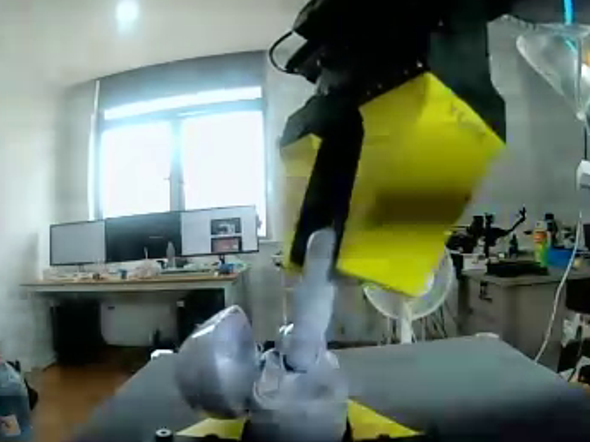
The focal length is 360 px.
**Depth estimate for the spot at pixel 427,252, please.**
Approx. 2.7 in.

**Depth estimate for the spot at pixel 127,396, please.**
Approx. 17.6 in.

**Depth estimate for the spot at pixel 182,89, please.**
Approx. 116.4 in.

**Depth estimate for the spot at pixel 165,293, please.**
Approx. 109.0 in.

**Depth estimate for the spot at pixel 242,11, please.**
Approx. 90.3 in.

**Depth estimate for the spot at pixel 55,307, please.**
Approx. 99.5 in.

